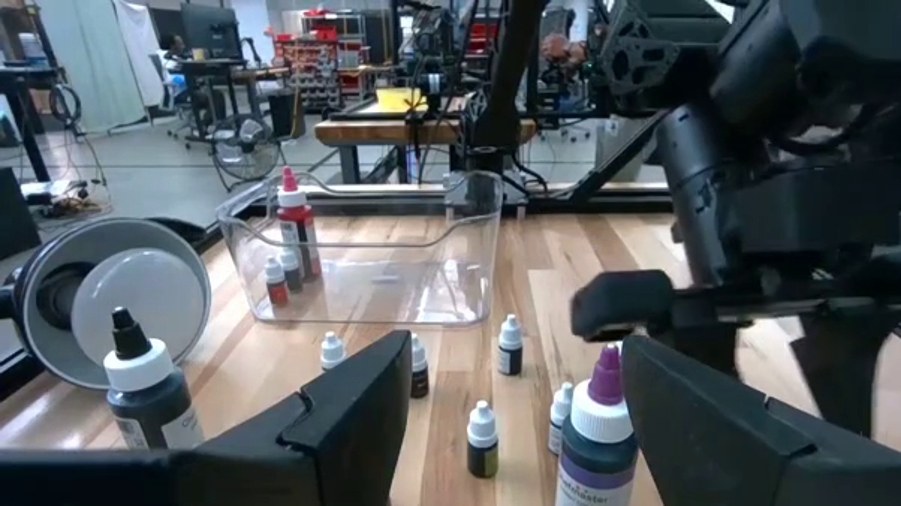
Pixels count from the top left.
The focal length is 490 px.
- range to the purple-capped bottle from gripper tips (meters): 0.090
